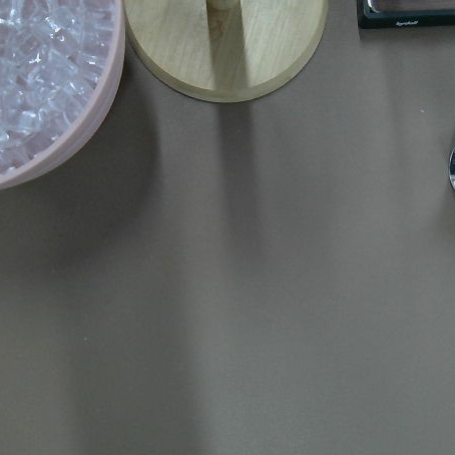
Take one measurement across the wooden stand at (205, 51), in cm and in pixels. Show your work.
Actual span ≈ 12.9 cm
Endpoints: (136, 51), (314, 51)
Apparent span = 314 − 136 = 178 px
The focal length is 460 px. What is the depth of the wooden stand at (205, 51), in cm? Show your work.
Depth = focal length × actual span ÷ apparent span = 460 × 12.9 ÷ 178 = 33.3 cm
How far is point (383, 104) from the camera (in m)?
0.347
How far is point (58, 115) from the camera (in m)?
0.273
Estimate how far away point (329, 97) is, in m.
0.346
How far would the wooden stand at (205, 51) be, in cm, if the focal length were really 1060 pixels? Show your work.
Depth = focal length × actual span ÷ apparent span = 1060 × 12.9 ÷ 178 = 76.8 cm
